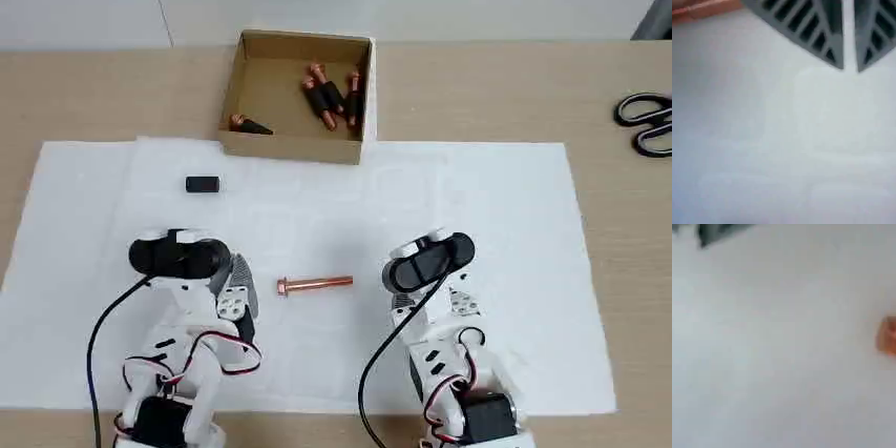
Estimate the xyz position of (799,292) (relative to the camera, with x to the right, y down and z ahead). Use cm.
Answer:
(1.0, -2.8, 21.5)

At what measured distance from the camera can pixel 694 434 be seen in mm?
174

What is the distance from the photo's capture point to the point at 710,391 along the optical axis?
0.606 ft

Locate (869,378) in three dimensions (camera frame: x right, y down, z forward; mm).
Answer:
(47, 24, 188)

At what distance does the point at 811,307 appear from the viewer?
210 mm

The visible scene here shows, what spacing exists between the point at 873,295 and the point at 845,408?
7.6cm

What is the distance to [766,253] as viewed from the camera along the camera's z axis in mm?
230

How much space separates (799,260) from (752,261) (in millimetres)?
31

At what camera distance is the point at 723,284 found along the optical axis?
0.218 meters

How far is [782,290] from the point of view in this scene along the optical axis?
0.216 meters

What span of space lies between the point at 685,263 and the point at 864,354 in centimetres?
12.7

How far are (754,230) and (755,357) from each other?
3.79 inches

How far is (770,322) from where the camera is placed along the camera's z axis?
0.205m

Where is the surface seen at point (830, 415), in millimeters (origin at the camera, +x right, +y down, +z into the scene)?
(24, 42, 178)

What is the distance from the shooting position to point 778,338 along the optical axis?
200 millimetres

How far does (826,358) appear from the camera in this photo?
19.4cm

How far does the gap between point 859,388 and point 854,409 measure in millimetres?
12

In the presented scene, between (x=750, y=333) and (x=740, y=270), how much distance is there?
4.6cm
